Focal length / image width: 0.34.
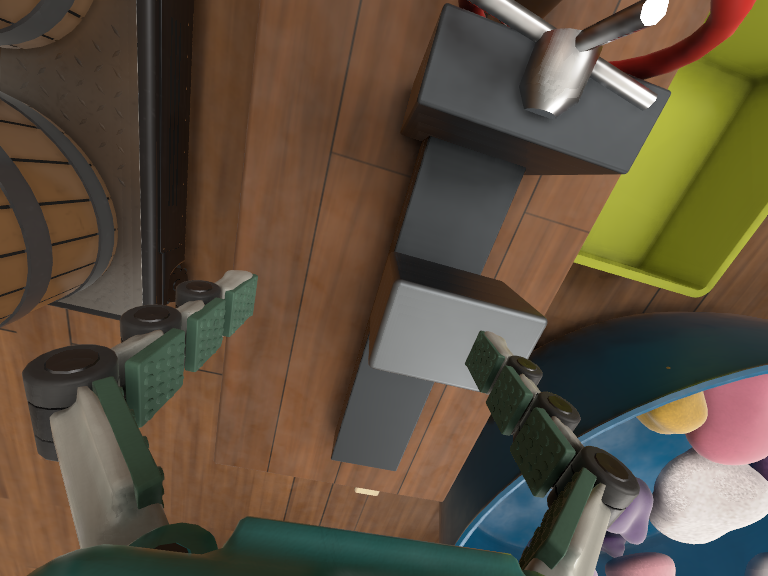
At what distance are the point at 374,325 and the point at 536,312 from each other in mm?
147

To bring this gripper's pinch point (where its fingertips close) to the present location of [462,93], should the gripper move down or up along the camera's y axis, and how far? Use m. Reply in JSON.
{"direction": "up", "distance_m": 0.158}

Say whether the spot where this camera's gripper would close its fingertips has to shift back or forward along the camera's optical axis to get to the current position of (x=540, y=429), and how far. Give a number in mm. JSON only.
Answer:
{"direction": "back", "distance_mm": 52}

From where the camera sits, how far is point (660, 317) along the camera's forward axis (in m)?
0.693

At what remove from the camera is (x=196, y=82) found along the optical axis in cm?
58.9

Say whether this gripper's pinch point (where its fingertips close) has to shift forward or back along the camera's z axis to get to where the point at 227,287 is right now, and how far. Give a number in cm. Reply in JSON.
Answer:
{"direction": "back", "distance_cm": 3.2}

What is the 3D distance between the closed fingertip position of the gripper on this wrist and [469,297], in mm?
118

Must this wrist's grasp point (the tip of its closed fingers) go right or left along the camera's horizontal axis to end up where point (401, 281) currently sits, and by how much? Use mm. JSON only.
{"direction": "right", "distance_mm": 22}

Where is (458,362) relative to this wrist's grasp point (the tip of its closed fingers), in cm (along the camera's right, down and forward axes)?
(7.5, 4.9, 10.6)

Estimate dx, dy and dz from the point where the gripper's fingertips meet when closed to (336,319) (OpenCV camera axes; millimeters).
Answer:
(-69, 33, 312)

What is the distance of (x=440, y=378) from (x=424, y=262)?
119 mm

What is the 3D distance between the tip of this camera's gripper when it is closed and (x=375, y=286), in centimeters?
29.3

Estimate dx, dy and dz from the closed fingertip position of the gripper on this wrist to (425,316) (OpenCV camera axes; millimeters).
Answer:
(42, 6, 89)

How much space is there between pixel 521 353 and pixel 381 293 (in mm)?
140

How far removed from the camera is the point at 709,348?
0.534 meters

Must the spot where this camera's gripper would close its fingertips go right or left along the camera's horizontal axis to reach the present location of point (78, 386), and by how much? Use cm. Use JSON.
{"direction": "left", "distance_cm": 5.8}

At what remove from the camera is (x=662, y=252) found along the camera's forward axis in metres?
0.698

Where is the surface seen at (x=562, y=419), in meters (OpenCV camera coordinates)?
(0.062, 0.046, 0.099)

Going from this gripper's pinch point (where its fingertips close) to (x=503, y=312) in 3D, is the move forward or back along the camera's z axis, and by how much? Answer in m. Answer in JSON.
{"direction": "forward", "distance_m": 0.089}

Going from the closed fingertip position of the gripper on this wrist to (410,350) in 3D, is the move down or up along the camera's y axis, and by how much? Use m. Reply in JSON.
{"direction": "down", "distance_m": 0.037}
